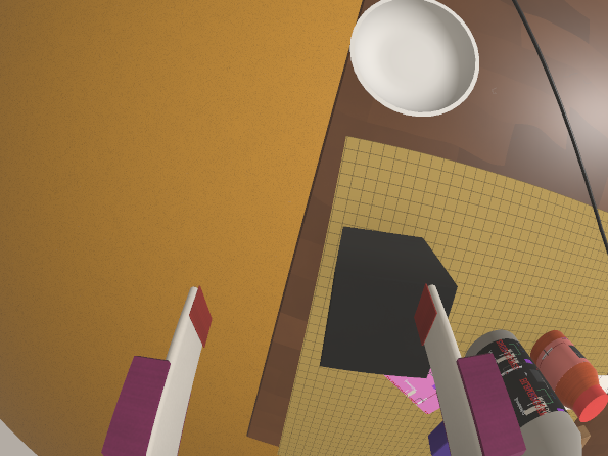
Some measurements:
- Could you estimate how much farther the bowl at 414,55 is from the camera than the box at 381,303?
1. 0.04 metres
2. 0.07 metres
3. 0.15 metres
4. 0.10 metres
- 1.
- How much distance separates the camera from the bottle at 532,404?
1. 0.09 metres
2. 0.14 metres
- 2.
- How distant is the surface at 24,293 from the surface at 469,312?
1. 3.74 metres
2. 2.20 metres
3. 1.30 metres
- 2.
- Estimate the distance from the camera to the surface at 79,370.
1. 2.55 metres
2. 4.67 metres
3. 1.39 metres
- 3.
- Along the viewing direction, how far away is the surface at 105,367?
1. 0.75 metres
2. 1.31 metres
- 2.
